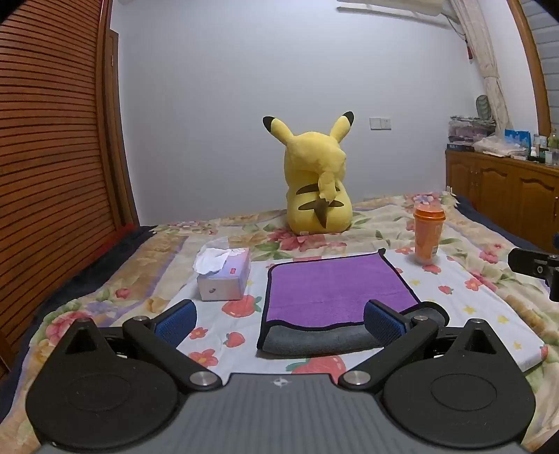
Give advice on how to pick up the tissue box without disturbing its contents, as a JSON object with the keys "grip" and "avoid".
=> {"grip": "hold the box by its sides with gentle pressure", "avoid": "pulling on the tissue sticking out or crushing the cardboard"}
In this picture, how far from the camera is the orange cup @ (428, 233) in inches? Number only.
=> 21.3
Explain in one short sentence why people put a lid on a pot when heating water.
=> A lid traps heat and steam, so the water boils faster.
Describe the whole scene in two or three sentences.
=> A surface covered with floral fabric holds a folded purple cloth with a dark grey border, a tissue box, an orange cup and a yellow Pikachu figure. Black gripper fingers reach in from the bottom of the view. Behind are a plain pale wall, brown slatted wood on the left and a wooden cabinet with items on top on the right.
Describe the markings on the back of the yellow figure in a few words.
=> Dark brown stripes
